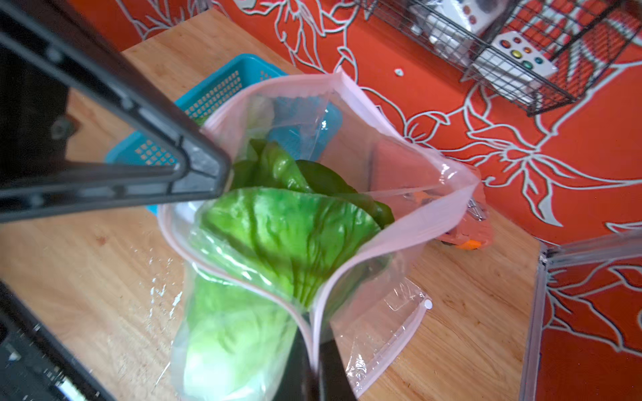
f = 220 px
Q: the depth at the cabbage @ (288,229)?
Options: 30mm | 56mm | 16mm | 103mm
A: 103mm
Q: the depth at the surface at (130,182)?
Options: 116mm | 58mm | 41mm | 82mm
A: 82mm
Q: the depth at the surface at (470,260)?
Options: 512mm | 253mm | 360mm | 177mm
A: 512mm
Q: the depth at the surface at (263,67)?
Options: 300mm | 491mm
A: 491mm
